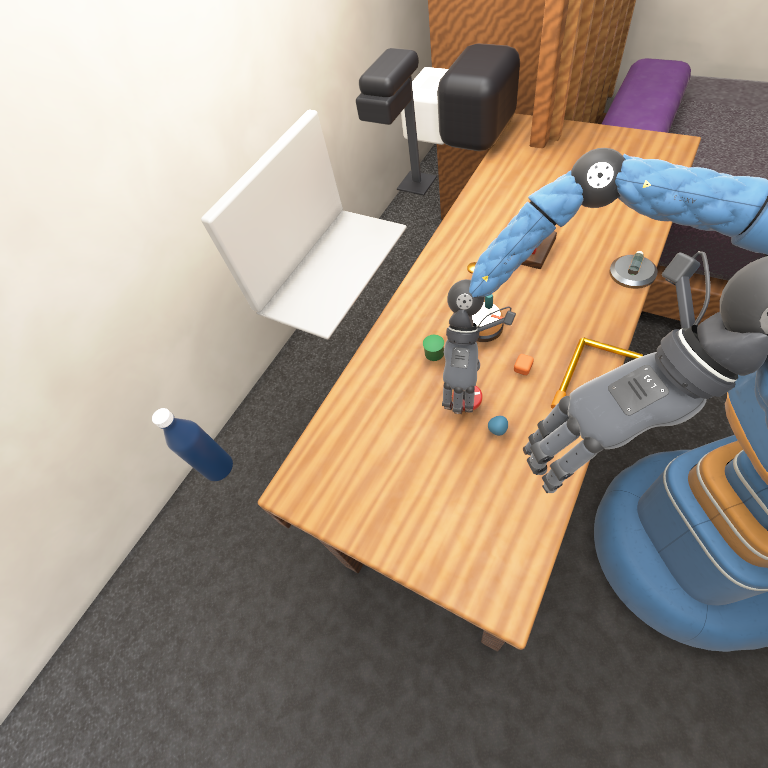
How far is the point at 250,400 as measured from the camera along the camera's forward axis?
2100 mm

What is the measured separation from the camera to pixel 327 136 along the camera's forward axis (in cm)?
201.1

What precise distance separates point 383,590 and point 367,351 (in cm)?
86.7

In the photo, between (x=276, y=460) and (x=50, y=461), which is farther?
(x=276, y=460)

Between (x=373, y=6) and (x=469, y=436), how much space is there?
194.9 cm

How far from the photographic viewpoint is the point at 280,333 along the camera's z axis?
2.185m

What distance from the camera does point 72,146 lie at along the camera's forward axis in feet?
3.851

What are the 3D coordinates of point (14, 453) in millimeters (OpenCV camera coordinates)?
(-1006, 189, 1301)

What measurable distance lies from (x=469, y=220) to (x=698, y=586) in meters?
1.162

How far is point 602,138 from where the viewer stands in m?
1.529

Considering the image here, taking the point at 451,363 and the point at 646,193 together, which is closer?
the point at 646,193

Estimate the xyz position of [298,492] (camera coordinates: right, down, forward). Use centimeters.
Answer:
(-18.6, 23.6, 103.7)

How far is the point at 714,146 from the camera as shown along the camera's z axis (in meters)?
1.756

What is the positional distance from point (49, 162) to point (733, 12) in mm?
2553

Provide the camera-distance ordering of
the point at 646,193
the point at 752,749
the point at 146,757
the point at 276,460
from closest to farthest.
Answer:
1. the point at 646,193
2. the point at 752,749
3. the point at 146,757
4. the point at 276,460

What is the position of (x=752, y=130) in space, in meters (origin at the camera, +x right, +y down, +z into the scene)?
(1.367, -0.940, 1.772)

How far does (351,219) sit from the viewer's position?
1.452m

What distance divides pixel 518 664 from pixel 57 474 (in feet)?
4.912

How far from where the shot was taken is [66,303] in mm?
1289

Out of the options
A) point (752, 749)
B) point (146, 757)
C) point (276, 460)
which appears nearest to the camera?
point (752, 749)

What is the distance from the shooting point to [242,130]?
1.612m

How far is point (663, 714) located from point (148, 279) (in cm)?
195.7
